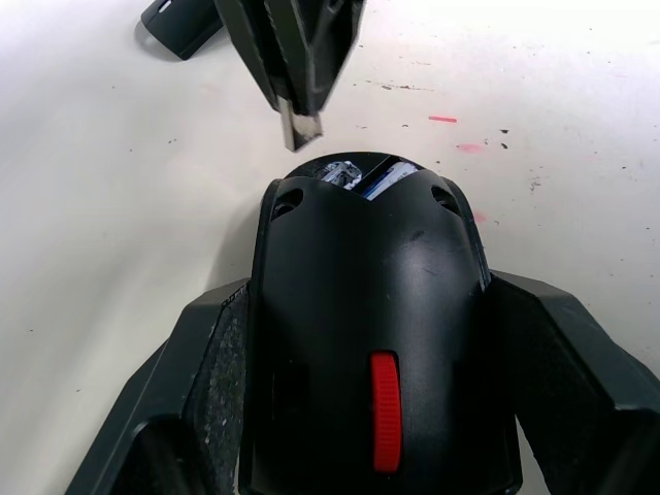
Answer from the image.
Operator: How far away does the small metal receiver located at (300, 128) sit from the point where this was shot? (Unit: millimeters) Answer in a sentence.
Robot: The distance from the camera to the small metal receiver located at (300, 128) is 103 mm.
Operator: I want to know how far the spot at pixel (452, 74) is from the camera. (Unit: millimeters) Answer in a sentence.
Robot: Measured from the camera, the spot at pixel (452, 74) is 184 mm away.
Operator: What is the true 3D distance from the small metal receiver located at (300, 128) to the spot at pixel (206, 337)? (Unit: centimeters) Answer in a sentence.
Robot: The small metal receiver located at (300, 128) and the spot at pixel (206, 337) are 6.1 cm apart.
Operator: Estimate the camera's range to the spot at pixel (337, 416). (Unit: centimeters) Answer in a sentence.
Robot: Measured from the camera, the spot at pixel (337, 416) is 7.2 cm away.
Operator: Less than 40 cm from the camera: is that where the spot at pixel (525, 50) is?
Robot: yes
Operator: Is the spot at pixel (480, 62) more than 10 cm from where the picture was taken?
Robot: yes
